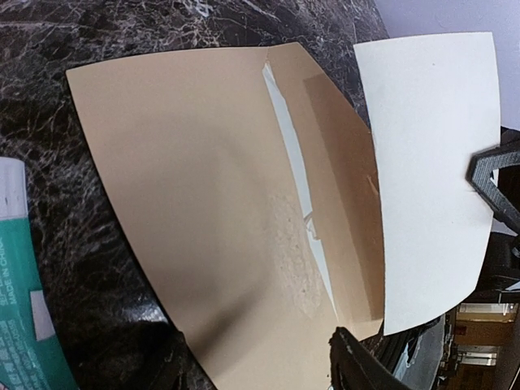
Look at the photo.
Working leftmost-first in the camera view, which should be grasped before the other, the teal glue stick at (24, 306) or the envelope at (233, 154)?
the teal glue stick
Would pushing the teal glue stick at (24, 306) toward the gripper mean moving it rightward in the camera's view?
yes
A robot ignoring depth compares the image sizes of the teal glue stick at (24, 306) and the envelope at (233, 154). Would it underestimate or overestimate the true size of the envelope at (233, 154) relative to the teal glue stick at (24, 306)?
underestimate
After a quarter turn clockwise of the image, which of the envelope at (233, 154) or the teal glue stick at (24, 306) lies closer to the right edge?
the envelope
